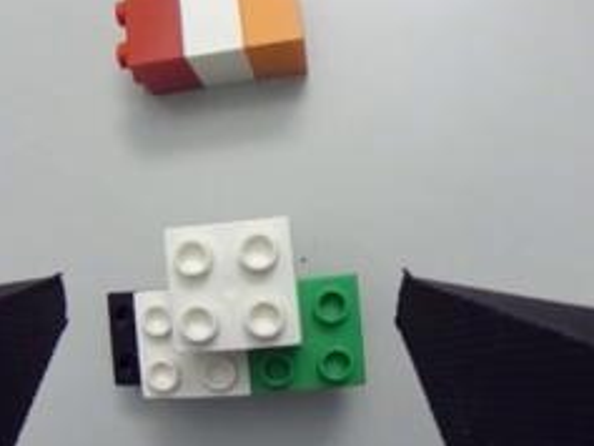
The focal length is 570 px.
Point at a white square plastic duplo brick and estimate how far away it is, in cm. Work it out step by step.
Pixel: (229, 259)
Edge pixels: (168, 291), (295, 280)
Span in the image = √((295 - 168)² + (291 - 280)²) = 127 px
Actual span ≈ 3.1 cm
Distance = focal length · actual span / span in the image = 570 · 3.1 / 127 = 13.9 cm
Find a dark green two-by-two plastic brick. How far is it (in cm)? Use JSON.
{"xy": [322, 362], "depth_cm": 14.0}
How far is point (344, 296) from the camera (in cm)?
14.4
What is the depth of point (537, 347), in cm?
6.7
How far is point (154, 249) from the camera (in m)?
0.197
